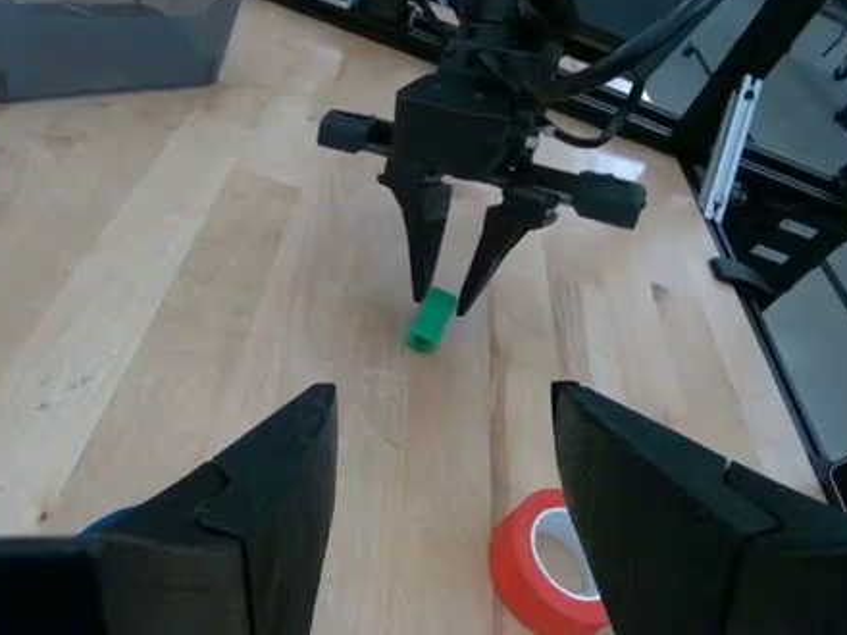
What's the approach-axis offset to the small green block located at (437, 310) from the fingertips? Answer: 9.4 inches.
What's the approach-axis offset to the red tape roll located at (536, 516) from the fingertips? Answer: 5.2 inches.
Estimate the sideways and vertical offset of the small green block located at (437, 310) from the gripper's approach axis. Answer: The gripper should go 0.8 inches to the right and 3.0 inches down.
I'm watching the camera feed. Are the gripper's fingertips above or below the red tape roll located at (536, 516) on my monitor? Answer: The gripper's fingertips appear above the red tape roll located at (536, 516) in the image.
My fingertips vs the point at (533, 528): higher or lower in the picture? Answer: The fingertips are higher in the picture.
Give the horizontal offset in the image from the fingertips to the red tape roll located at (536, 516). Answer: It comes to 2.3 inches to the right.
